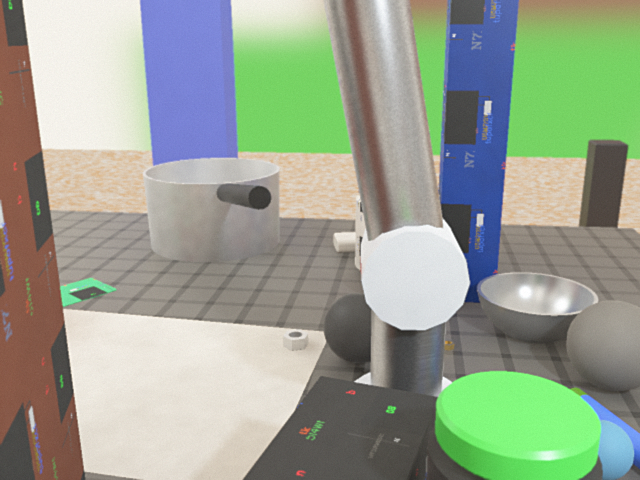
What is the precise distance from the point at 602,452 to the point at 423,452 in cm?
13.5

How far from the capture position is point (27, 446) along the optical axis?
26.3cm

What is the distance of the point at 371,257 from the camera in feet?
1.191

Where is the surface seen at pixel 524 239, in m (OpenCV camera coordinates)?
(0.267, -0.001, 0.859)

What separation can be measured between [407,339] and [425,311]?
26 mm

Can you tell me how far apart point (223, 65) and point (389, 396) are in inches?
70.01

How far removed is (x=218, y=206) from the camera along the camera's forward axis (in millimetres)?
759

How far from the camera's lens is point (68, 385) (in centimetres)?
33.5

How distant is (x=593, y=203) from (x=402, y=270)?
4.938ft

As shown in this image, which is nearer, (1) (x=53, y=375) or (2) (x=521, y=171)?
(1) (x=53, y=375)

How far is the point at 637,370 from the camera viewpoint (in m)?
0.460

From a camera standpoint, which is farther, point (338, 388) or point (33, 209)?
point (338, 388)

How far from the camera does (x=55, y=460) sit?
0.994ft

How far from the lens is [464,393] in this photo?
0.265 m

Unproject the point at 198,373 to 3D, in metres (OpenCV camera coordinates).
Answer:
(-0.096, 0.106, 0.521)

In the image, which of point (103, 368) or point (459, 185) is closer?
point (103, 368)

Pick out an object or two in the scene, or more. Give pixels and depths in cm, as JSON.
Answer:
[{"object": "ball", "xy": [607, 345], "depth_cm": 46.2}, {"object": "bowl", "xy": [535, 300], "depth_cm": 62.0}]

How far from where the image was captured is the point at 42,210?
0.303m
